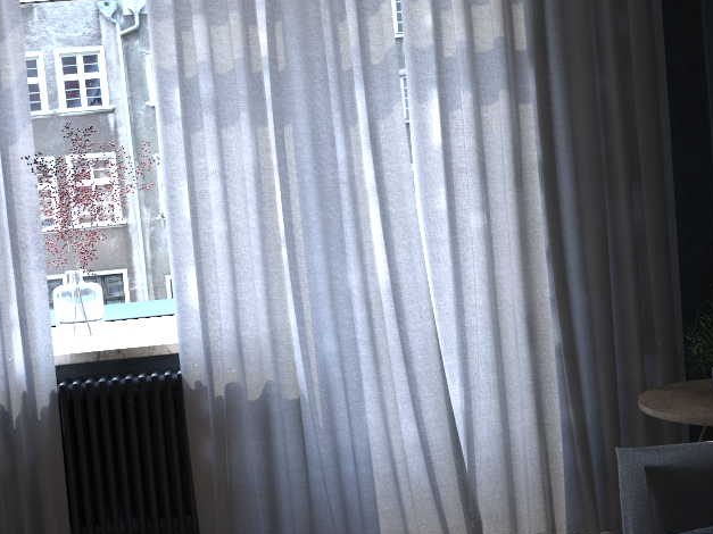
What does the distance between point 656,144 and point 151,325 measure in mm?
1983

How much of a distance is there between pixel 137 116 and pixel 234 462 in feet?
4.47

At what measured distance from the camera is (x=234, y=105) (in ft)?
11.3

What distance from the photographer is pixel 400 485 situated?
11.7 ft

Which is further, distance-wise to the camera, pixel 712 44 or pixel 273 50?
pixel 712 44

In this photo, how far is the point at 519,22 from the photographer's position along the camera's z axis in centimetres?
355

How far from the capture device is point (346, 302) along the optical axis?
3516 mm

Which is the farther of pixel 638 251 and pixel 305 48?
pixel 638 251

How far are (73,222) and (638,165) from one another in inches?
83.3

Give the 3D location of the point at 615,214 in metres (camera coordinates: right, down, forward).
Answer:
(0.93, -0.19, 3.67)

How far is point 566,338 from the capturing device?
143 inches

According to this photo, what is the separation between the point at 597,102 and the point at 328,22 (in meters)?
0.99

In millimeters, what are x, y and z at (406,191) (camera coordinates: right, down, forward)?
(175, -267, 3564)

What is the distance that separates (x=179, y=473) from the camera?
356 cm

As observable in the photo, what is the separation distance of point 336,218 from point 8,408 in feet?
4.30

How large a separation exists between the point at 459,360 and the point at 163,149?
129cm

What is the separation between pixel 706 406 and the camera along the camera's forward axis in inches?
119

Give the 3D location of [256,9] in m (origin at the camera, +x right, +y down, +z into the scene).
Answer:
(-0.35, -0.89, 3.44)

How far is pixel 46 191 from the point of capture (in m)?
3.80

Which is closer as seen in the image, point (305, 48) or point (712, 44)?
point (305, 48)

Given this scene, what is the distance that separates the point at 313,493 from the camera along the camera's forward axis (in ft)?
11.8
